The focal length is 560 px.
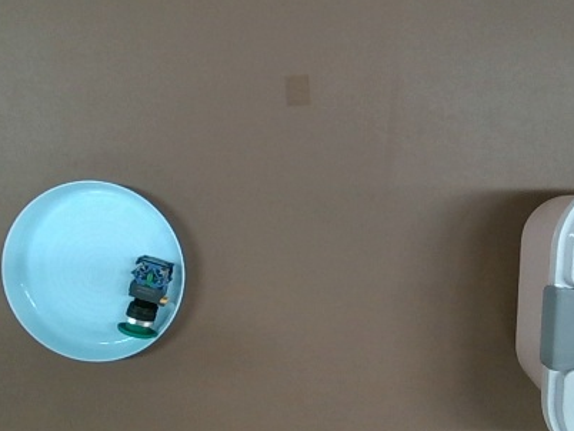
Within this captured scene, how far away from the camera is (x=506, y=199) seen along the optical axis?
55.4 cm

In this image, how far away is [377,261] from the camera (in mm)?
563

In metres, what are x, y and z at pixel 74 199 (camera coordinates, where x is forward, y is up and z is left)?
(0.564, 0.016, 0.215)

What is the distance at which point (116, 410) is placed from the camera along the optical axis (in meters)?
0.584

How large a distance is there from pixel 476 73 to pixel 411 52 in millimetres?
67

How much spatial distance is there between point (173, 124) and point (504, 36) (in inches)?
13.26

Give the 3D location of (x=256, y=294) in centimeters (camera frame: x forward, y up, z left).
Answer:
(57.0, -8.2, 3.2)

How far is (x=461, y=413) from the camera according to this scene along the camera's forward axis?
0.572 m

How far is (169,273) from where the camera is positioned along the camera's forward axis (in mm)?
551

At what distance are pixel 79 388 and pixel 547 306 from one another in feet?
1.536

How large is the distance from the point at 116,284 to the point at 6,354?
145 millimetres

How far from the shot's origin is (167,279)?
0.547m

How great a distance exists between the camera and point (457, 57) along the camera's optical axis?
545 mm

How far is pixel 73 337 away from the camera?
577mm

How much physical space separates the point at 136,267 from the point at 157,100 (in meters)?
0.167

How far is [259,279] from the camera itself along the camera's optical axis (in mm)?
569

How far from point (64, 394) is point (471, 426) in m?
0.435

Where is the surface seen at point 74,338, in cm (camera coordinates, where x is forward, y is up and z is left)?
(57.7, -13.0, 22.2)
